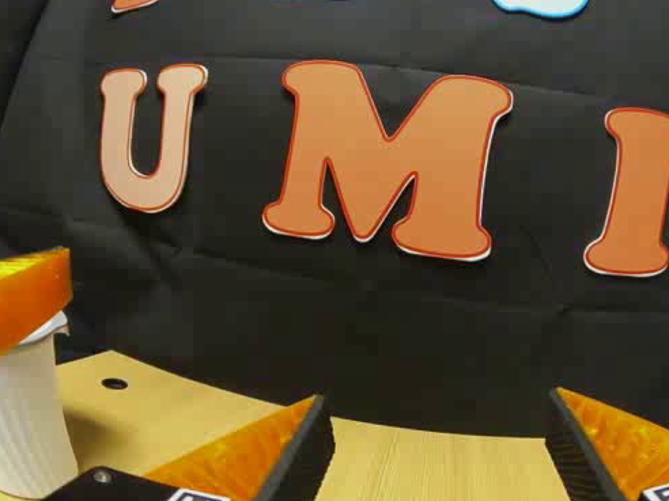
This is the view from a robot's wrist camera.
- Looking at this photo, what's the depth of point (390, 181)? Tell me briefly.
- 25.6 in.
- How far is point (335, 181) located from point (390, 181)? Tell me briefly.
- roughly 3.6 in
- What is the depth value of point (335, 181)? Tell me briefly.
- About 26.8 in from the camera.
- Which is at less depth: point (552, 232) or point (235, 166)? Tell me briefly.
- Point (552, 232) is closer to the camera.
